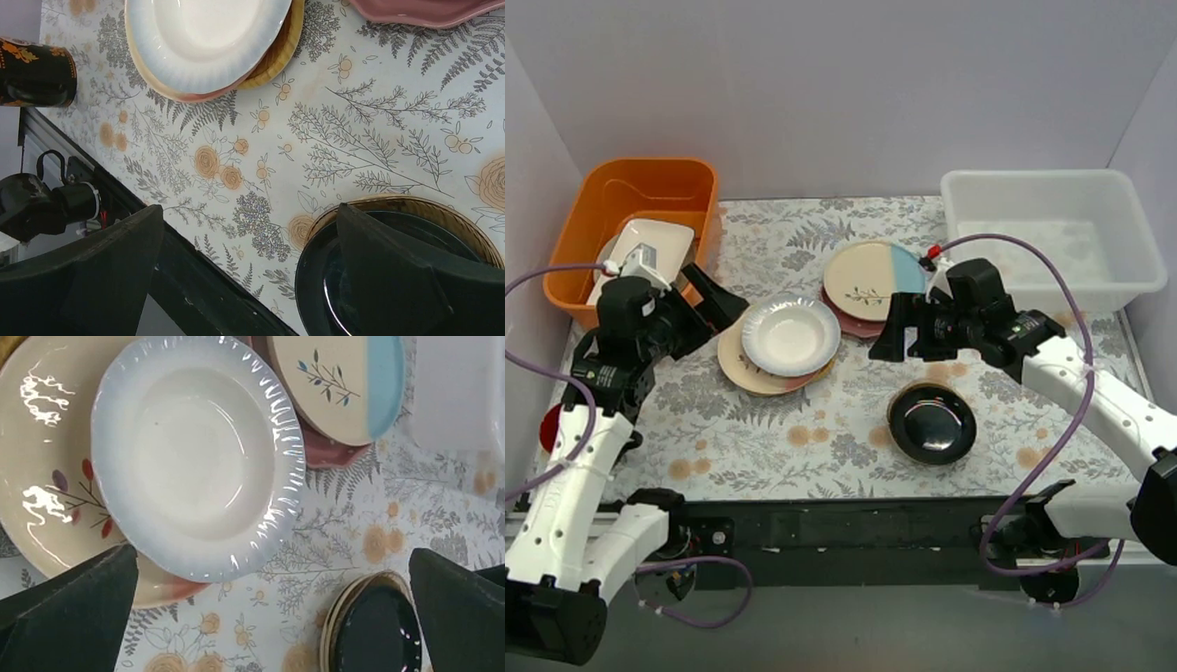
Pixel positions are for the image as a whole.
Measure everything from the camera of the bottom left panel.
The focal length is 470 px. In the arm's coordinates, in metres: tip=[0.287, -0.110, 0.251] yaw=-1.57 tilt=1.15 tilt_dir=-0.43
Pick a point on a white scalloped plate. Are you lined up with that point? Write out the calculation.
White scalloped plate: at (197, 454)
Going straight down, the gripper lands at: (68, 551)
Offset right in the image ≈ 0.091 m
Offset up in the image ≈ 0.073 m
Image right, in the arm's axes = (cos(yaw), sin(yaw)) = (cos(-1.57), sin(-1.57)) = (0.001, -1.000)
Image up, in the arm's axes = (-sin(yaw), cos(yaw)) = (1.000, 0.001)
Move = offset right × image right + offset up × image up = 0.091 × (0.001, -1.000) + 0.073 × (1.000, 0.001) = (0.073, -0.091) m
Goal = tip + move = (0.287, -0.110) + (0.073, -0.091) = (0.360, -0.201) m
Distance to move = √(0.073² + (-0.091)²) = 0.117 m
Lined up (within 0.02 m)? 0.117 ≥ 0.02, so no
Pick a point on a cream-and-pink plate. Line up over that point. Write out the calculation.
Cream-and-pink plate: at (36, 472)
Going straight down, the gripper lands at: (68, 551)
Offset right in the image ≈ -0.021 m
Offset up in the image ≈ 0.048 m
Image right, in the arm's axes = (cos(yaw), sin(yaw)) = (cos(-1.57), sin(-1.57)) = (0.001, -1.000)
Image up, in the arm's axes = (-sin(yaw), cos(yaw)) = (1.000, 0.001)
Move = offset right × image right + offset up × image up = -0.021 × (0.001, -1.000) + 0.048 × (1.000, 0.001) = (0.048, 0.021) m
Goal = tip + move = (0.287, -0.110) + (0.048, 0.021) = (0.335, -0.089) m
Distance to move = √(0.048² + 0.021²) = 0.052 m
Already lined up (within 0.02 m)? 0.052 ≥ 0.02, so no
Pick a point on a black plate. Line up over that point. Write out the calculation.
Black plate: at (378, 657)
Going straight down, the gripper lands at: (68, 551)
Offset right in the image ≈ 0.332 m
Offset up in the image ≈ -0.114 m
Image right, in the arm's axes = (cos(yaw), sin(yaw)) = (cos(-1.57), sin(-1.57)) = (0.001, -1.000)
Image up, in the arm's axes = (-sin(yaw), cos(yaw)) = (1.000, 0.001)
Move = offset right × image right + offset up × image up = 0.332 × (0.001, -1.000) + (-0.114) × (1.000, 0.001) = (-0.114, -0.332) m
Goal = tip + move = (0.287, -0.110) + (-0.114, -0.332) = (0.173, -0.442) m
Distance to move = √((-0.114)² + (-0.332)²) = 0.351 m
Already lined up (within 0.02 m)? 0.351 ≥ 0.02, so no
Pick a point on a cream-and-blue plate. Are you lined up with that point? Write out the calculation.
Cream-and-blue plate: at (334, 341)
Going straight down, the gripper lands at: (68, 551)
Offset right in the image ≈ 0.245 m
Offset up in the image ≈ 0.210 m
Image right, in the arm's axes = (cos(yaw), sin(yaw)) = (cos(-1.57), sin(-1.57)) = (0.001, -1.000)
Image up, in the arm's axes = (-sin(yaw), cos(yaw)) = (1.000, 0.001)
Move = offset right × image right + offset up × image up = 0.245 × (0.001, -1.000) + 0.210 × (1.000, 0.001) = (0.210, -0.245) m
Goal = tip + move = (0.287, -0.110) + (0.210, -0.245) = (0.497, -0.355) m
Distance to move = √(0.210² + (-0.245)²) = 0.323 m
Lined up (within 0.02 m)? 0.323 ≥ 0.02, so no
